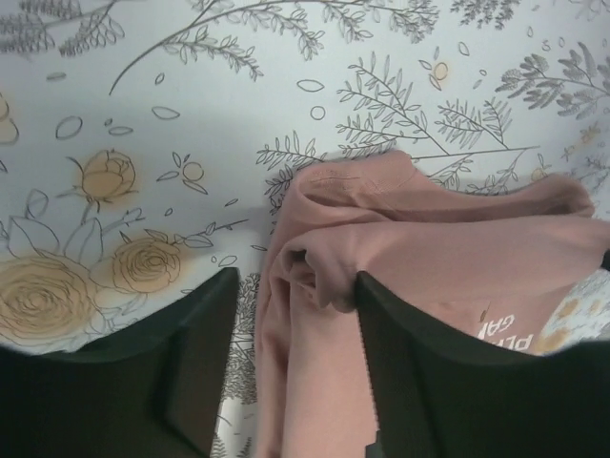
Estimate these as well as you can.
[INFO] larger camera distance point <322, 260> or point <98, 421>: point <322, 260>
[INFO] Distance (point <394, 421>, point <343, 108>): 0.12m
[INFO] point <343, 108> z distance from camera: 0.15m
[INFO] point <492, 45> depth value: 0.17m
